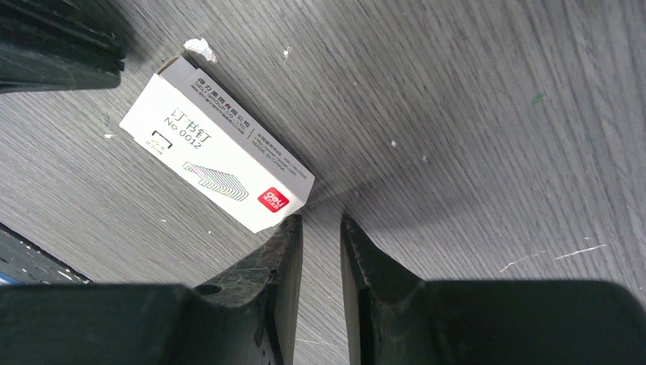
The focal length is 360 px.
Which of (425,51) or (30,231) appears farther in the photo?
(30,231)

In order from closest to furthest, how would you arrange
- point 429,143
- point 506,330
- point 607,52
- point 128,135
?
point 506,330 → point 607,52 → point 429,143 → point 128,135

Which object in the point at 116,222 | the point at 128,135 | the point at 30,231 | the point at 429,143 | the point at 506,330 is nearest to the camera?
the point at 506,330

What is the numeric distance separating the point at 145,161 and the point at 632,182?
0.175m

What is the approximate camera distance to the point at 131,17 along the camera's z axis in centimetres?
10.6

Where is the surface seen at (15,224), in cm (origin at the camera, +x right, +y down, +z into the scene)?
(-17.8, 2.4, 20.6)

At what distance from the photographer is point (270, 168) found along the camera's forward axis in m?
0.117

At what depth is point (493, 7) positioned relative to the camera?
0.085 metres

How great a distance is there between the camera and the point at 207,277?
20.3 cm

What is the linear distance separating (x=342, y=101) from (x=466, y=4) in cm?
4.2

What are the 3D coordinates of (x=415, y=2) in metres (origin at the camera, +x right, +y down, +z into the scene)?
(0.023, -0.045, 0.088)

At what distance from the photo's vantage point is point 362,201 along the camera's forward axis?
0.138 meters

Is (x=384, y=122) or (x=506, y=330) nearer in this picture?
(x=506, y=330)

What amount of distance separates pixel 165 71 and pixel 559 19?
10.5 centimetres

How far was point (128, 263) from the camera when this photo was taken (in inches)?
8.29

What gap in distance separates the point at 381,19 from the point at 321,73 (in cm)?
2.3

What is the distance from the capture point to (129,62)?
0.385 feet

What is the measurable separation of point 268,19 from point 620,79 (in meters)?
0.094

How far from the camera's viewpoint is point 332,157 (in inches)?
4.97

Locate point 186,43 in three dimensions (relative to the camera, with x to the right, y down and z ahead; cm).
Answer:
(-4.2, -4.2, 10.8)

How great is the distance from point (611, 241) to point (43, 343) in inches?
6.30

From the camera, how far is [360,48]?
99mm

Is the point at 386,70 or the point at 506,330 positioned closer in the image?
the point at 506,330
